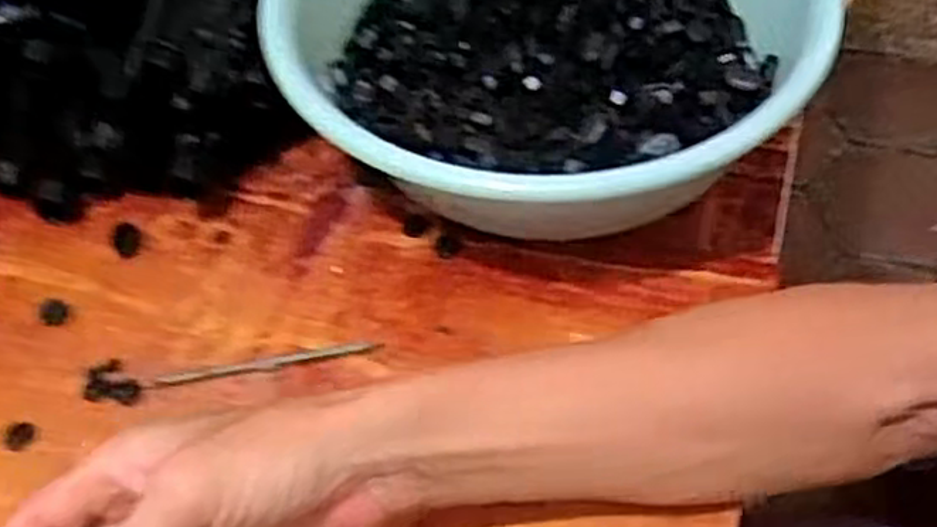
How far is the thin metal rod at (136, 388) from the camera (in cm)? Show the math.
Opposite edges: (84, 373), (373, 353)
Actual size ≈ 14.6 cm
Size in pixels = √((373 - 84)² + (373 - 353)²) = 290 px
Focal length ≈ 950 px
Depth = focal length × actual size / size in pixels = 950 × 14.6 / 290 = 47.8 cm
